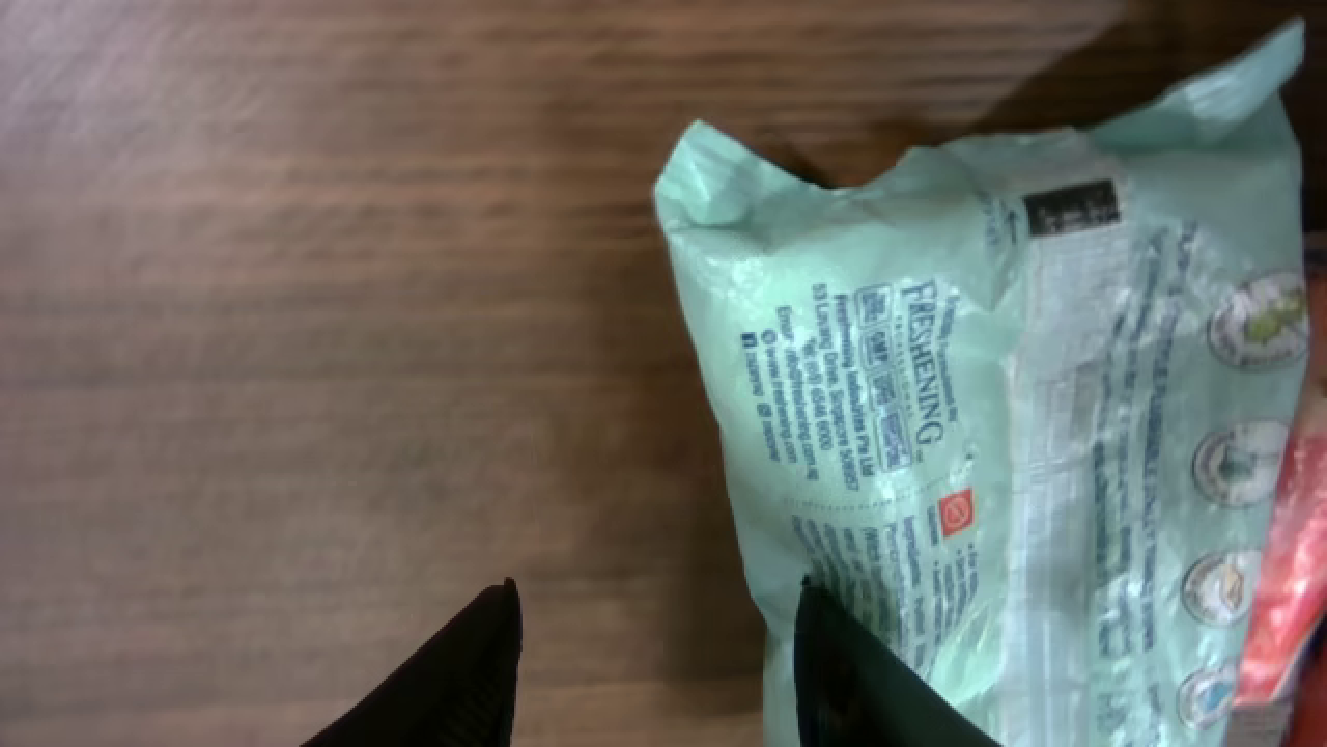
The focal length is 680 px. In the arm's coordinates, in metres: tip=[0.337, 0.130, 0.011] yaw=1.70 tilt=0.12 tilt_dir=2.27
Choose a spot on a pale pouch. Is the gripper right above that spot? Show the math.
Pale pouch: pixel (1035, 395)
Spot straight below the gripper: (642, 527)
Error right in the picture ≈ 0.050 m
Error up in the picture ≈ 0.033 m
Picture right, in the arm's axes = (cos(yaw), sin(yaw)) = (cos(1.70), sin(1.70)) = (-0.129, 0.992)
Picture up, in the arm's axes = (-sin(yaw), cos(yaw)) = (-0.992, -0.129)
Move = error right × picture right + error up × picture up = 0.050 × (-0.129, 0.992) + 0.033 × (-0.992, -0.129) = (-0.039, 0.045) m
Goal = tip + move = (0.337, 0.130) + (-0.039, 0.045) = (0.298, 0.175) m
Distance to move = √((-0.039)² + 0.045²) = 0.060 m
Lined up (within 0.02 m)? 0.060 ≥ 0.02, so no
